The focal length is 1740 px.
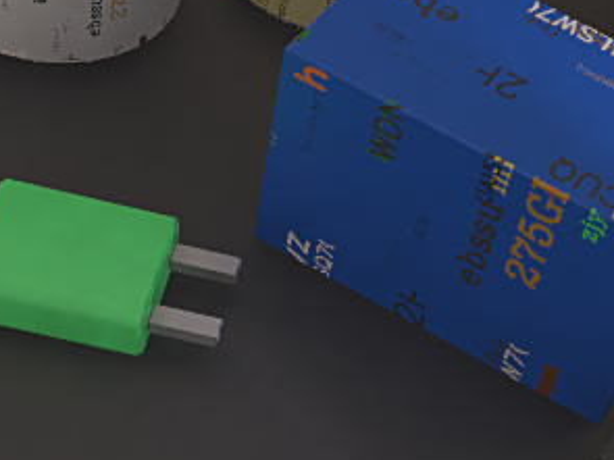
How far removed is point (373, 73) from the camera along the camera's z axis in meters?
0.442

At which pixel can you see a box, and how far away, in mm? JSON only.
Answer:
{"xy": [496, 171], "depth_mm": 431}

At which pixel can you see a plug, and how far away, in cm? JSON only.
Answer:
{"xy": [84, 271], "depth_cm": 45.9}

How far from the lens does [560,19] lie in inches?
18.38

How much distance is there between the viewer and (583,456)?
0.462 meters

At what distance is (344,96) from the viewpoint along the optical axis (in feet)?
1.457
